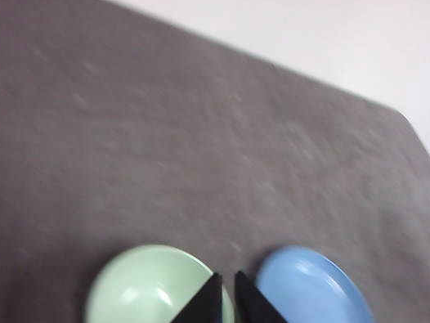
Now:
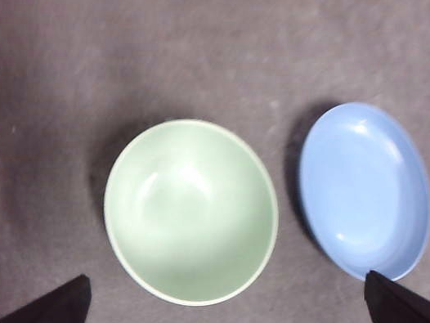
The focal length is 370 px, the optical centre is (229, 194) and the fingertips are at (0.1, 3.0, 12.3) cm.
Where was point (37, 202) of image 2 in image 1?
[29, 311]
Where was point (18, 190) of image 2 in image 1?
[17, 299]
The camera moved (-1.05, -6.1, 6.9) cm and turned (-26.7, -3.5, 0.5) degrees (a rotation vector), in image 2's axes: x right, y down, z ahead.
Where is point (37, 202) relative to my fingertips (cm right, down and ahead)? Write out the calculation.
In image 1: (29, 311)
Lens distortion: small
Without the rotation = (29, 311) rotated by (26.7, 3.5, -0.5) degrees = (64, 135)
Parallax in y = 135 − 202 = -67 px
Pixels from centre = 135 − 194 = -59 px
Depth = (focal length × move down − pixels from centre × move ahead) / parallax = (370 × (-6.1) − (-59) × 6.9) / (-67) = (-2257 − (-407.1)) / (-67) = -1849.9 / (-67) = 27.6 cm
Right of the camera = (x − centre x) × depth / focal length = (37 − 229) × 27.6 / 370 = -14.3 cm
Down from the camera = (y − centre y) × depth / focal length = (202 − 194) × 27.6 / 370 = 0.6 cm
Offset = (right, down, depth) − fingertips = (-14.3, 0.6, 27.6) − (0.1, 3.0, 12.3) = (-14.4, -2.4, 15.3) cm
Would closing now pinch that exact spot? no
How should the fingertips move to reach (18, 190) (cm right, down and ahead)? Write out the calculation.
In image 1: (17, 299)
Lens distortion: small
Without the rotation = (17, 299) rotated by (26.7, 3.5, -0.5) degrees = (50, 124)
Parallax in y = 124 − 190 = -66 px
Pixels from centre = 124 − 194 = -70 px
Depth = (focal length × move down − pixels from centre × move ahead) / parallax = (370 × (-6.1) − (-70) × 6.9) / (-66) = (-2257 − (-483)) / (-66) = -1774 / (-66) = 26.9 cm
Right of the camera = (x − centre x) × depth / focal length = (18 − 229) × 26.9 / 370 = -15.3 cm
Down from the camera = (y − centre y) × depth / focal length = (190 − 194) × 26.9 / 370 = -0.3 cm
Offset = (right, down, depth) − fingertips = (-15.3, -0.3, 26.9) − (0.1, 3.0, 12.3) = (-15.4, -3.3, 14.6) cm
Would closing now pinch that exact spot? no
